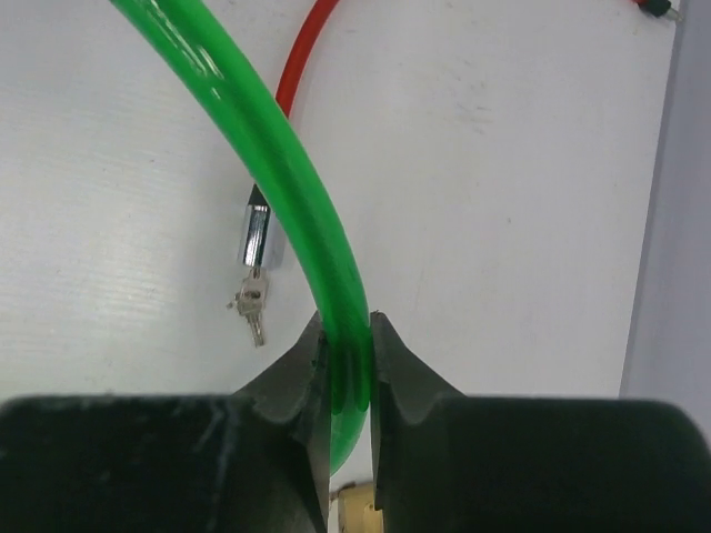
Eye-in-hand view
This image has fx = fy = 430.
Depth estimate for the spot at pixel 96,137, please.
26.2 cm
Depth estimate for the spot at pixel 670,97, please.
46.0 cm
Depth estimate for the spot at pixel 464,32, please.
35.7 cm
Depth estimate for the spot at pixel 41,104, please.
25.1 cm
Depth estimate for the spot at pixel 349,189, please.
32.4 cm
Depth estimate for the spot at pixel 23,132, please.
24.8 cm
